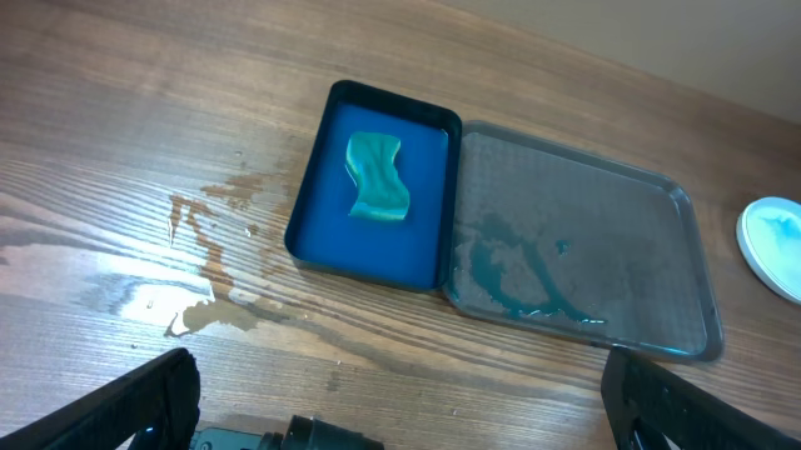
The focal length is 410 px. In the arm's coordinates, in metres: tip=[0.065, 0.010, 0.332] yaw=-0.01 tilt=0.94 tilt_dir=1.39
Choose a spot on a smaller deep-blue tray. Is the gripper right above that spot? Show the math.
Smaller deep-blue tray: at (393, 254)
Spot straight below the gripper: (316, 414)
Error right in the image ≈ 0.073 m
Error up in the image ≈ 0.178 m
Image right, in the arm's axes = (cos(yaw), sin(yaw)) = (cos(-0.01), sin(-0.01)) = (1.000, -0.010)
Image up, in the arm's axes = (-sin(yaw), cos(yaw)) = (0.010, 1.000)
Move = error right * image right + error up * image up = 0.073 * (1.000, -0.010) + 0.178 * (0.010, 1.000) = (0.075, 0.177) m
New position = tip + move = (0.065, 0.010) + (0.075, 0.177) = (0.140, 0.187) m
Distance to move = sqrt(0.075^2 + 0.177^2) = 0.192 m
Lined up (within 0.02 m)? 0.192 >= 0.02, so no
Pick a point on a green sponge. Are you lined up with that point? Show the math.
Green sponge: at (382, 200)
Spot straight below the gripper: (316, 414)
Error right in the image ≈ 0.053 m
Error up in the image ≈ 0.234 m
Image right, in the arm's axes = (cos(yaw), sin(yaw)) = (cos(-0.01), sin(-0.01)) = (1.000, -0.010)
Image up, in the arm's axes = (-sin(yaw), cos(yaw)) = (0.010, 1.000)
Move = error right * image right + error up * image up = 0.053 * (1.000, -0.010) + 0.234 * (0.010, 1.000) = (0.055, 0.233) m
New position = tip + move = (0.065, 0.010) + (0.055, 0.233) = (0.120, 0.243) m
Distance to move = sqrt(0.055^2 + 0.233^2) = 0.239 m
Lined up (within 0.02 m)? 0.239 >= 0.02, so no
